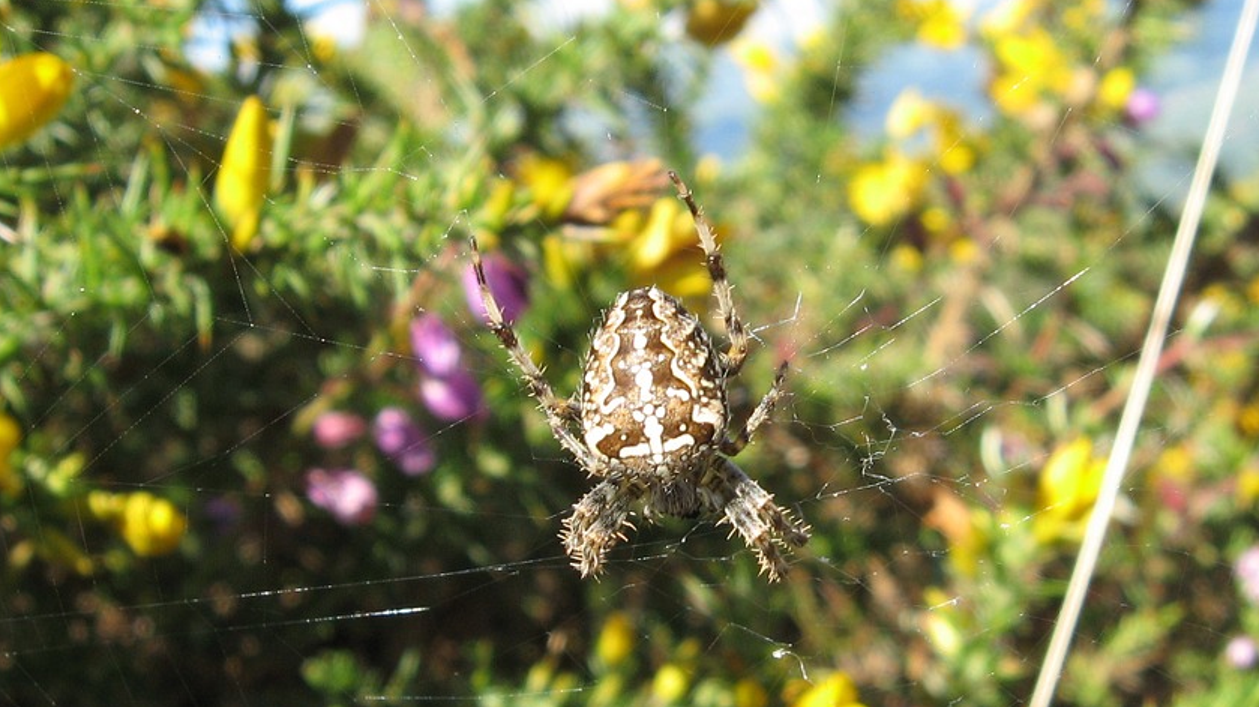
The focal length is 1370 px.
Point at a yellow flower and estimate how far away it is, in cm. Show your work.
Position in the image: (245, 174)
Edges: (236, 248), (252, 96)
Size in the image = √((252 − 236)² + (248 − 96)²) = 153 px
True size ≈ 1.4 cm
Distance from the camera = focal length × true size / size in the image = 1370 × 1.4 / 153 = 12.5 cm
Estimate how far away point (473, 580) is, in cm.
16.3
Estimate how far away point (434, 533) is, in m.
0.158
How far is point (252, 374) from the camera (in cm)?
15.4
